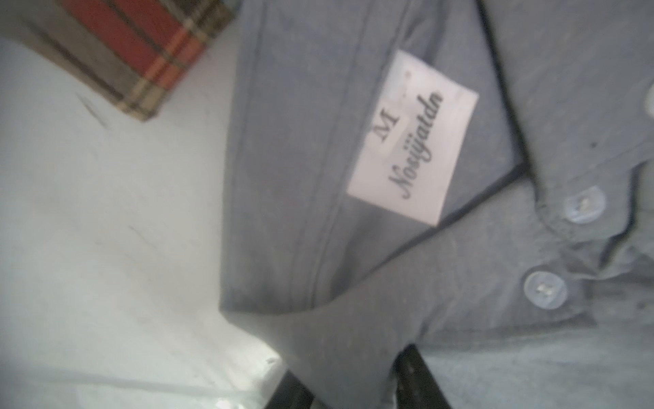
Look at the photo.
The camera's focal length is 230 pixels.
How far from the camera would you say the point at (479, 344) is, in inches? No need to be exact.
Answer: Approximately 4 inches
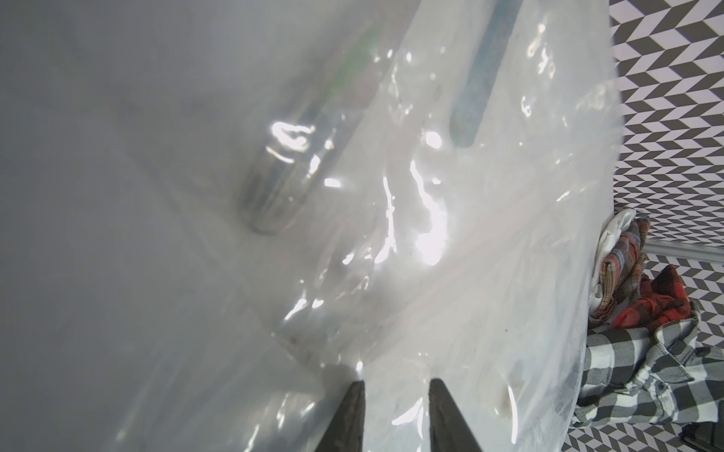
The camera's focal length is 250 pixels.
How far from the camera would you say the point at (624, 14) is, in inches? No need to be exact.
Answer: Approximately 10 inches
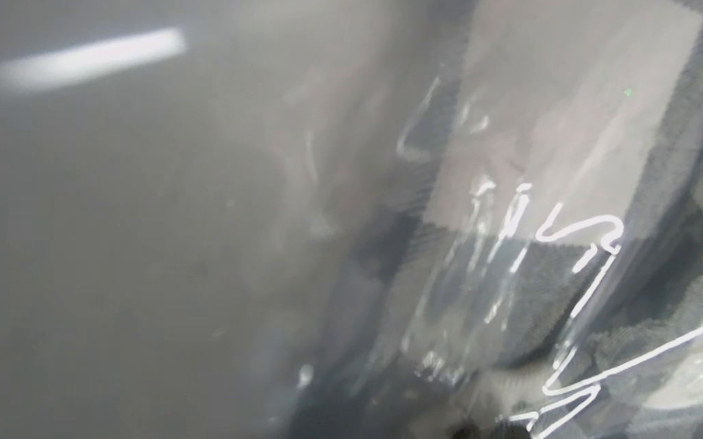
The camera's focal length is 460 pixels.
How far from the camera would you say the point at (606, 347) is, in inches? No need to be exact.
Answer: Approximately 4 inches
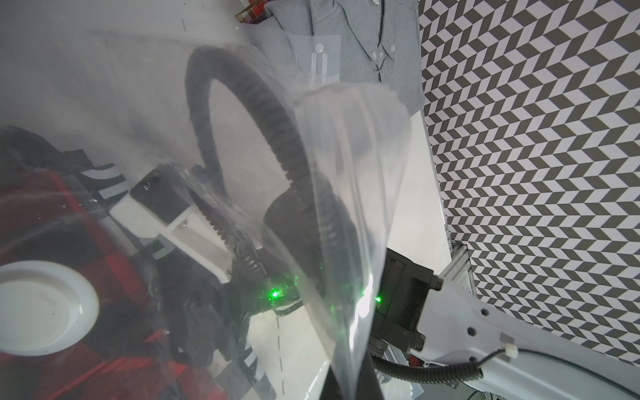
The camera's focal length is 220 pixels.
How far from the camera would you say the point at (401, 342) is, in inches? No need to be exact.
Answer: Approximately 6 inches
